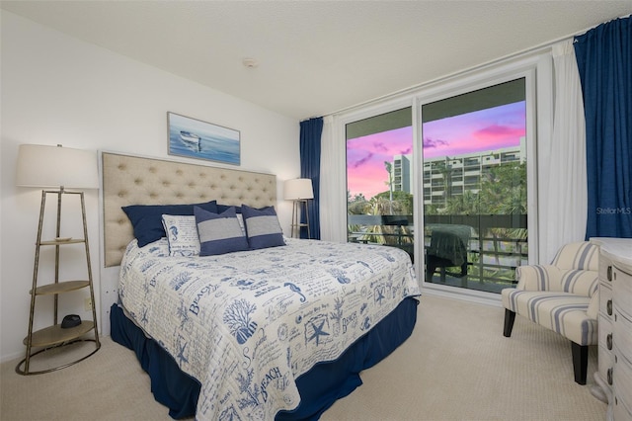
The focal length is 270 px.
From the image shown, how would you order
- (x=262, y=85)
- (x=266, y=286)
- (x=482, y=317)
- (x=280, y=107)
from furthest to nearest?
(x=280, y=107)
(x=262, y=85)
(x=482, y=317)
(x=266, y=286)

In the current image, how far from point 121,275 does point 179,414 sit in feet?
4.41

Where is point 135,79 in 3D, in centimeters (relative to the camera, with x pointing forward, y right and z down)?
(253, -168, -122)

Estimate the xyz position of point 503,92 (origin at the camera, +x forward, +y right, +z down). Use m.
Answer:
(2.81, 1.95, -1.23)

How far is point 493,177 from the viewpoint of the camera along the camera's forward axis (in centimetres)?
287

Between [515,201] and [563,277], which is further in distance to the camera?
[515,201]

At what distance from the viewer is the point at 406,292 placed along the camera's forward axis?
7.25 feet

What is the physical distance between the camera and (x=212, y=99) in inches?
123

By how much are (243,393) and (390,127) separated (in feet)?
11.4

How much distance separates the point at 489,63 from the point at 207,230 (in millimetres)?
3154

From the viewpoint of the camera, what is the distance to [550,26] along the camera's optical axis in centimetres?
219

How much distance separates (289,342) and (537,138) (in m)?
2.91

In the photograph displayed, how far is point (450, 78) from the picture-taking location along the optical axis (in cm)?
299

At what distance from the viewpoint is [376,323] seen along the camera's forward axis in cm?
179

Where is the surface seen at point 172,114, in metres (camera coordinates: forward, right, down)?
(2.76, -1.46, -0.98)

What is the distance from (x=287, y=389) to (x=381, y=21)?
8.09ft

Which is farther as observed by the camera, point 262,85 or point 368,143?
point 368,143

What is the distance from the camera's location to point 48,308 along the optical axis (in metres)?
2.04

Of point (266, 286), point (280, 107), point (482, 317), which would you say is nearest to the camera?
point (266, 286)

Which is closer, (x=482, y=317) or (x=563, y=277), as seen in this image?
(x=563, y=277)

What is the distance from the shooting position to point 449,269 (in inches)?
126

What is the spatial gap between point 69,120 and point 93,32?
72cm

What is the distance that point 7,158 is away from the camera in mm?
1891
